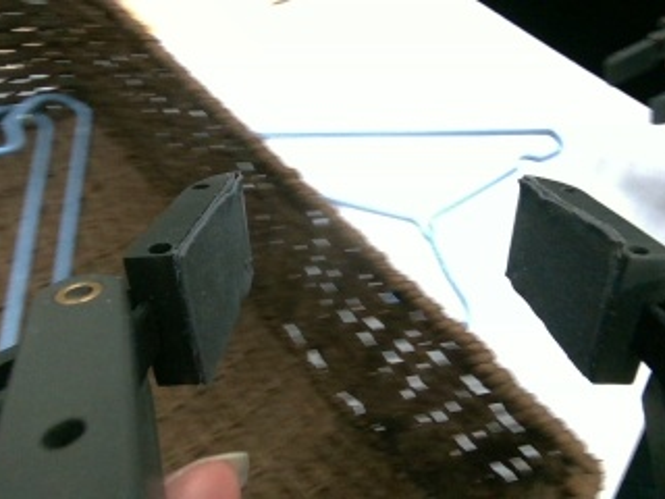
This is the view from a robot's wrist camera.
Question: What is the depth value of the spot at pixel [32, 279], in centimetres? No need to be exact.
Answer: 26 centimetres

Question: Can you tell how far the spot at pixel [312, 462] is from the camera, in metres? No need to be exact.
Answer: 0.23 metres

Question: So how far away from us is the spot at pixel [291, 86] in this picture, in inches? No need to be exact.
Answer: 16 inches

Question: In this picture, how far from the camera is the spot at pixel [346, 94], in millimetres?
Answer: 427 millimetres

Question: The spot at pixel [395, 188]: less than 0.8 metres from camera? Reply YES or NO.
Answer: YES

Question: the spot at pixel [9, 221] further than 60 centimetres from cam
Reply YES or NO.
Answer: NO

